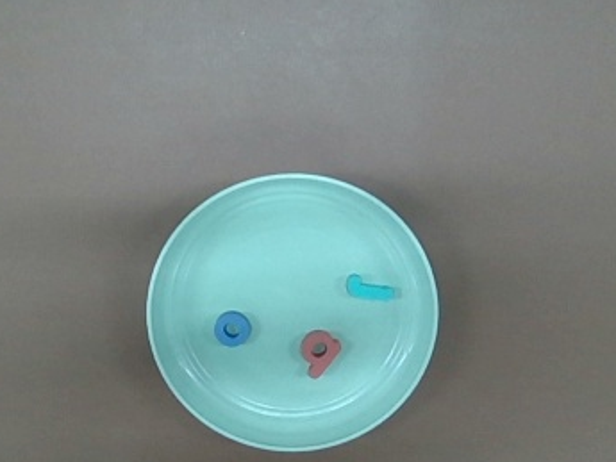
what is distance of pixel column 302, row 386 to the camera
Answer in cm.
around 49.9 cm

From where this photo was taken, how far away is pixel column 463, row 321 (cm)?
around 50.0 cm

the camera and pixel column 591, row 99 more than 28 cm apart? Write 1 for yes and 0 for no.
1

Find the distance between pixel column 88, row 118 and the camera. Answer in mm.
around 465 mm

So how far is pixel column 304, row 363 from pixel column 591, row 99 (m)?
around 0.265 m

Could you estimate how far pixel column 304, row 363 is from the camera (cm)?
around 49.7 cm

